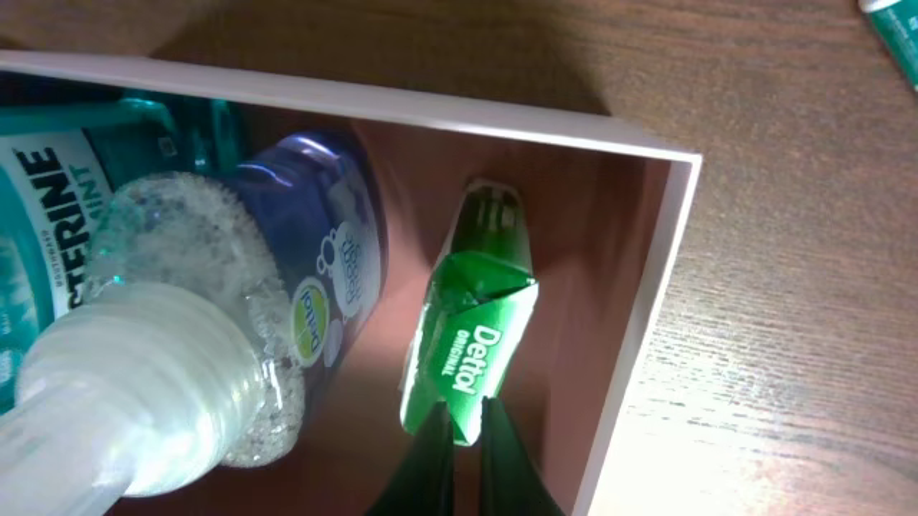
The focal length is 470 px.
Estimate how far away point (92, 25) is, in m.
0.19
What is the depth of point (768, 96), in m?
0.17
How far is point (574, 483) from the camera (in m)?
0.14
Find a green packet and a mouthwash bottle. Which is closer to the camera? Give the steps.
Green packet: pixel (482, 287), depth ≈ 10.8 cm
Mouthwash bottle: pixel (180, 371), depth ≈ 8.8 cm
Depths: 8.8 < 10.8
Answer: mouthwash bottle
